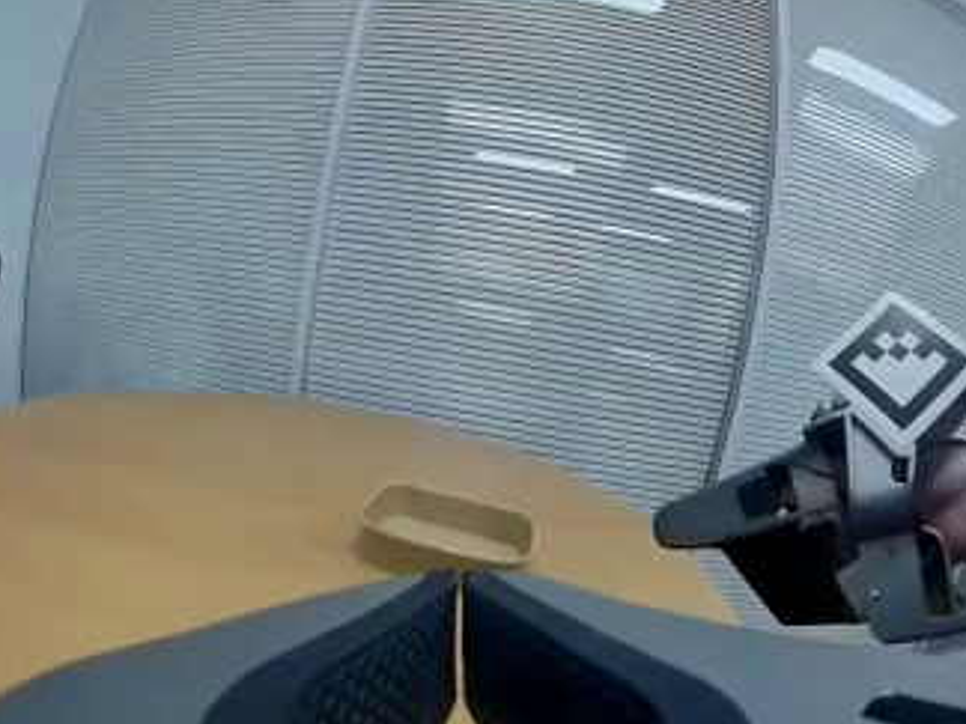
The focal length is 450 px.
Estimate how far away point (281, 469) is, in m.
0.63
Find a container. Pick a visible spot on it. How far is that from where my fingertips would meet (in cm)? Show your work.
Where the fingertips would meet: pixel (493, 573), depth ≈ 11.0 cm
Container: pixel (445, 522), depth ≈ 55.2 cm
Ahead = object depth - fingertip depth = 55.2 - 11.0 = 44.2 cm
Right of the fingertips ≈ -2.9 cm
Down from the fingertips ≈ 14.6 cm
Straight-line distance = sqrt(ahead^2 + right^2 + down^2) = sqrt(44.2^2 + (-2.9)^2 + 14.6^2) = 46.6 cm
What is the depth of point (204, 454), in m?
0.62
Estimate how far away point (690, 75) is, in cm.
106.0
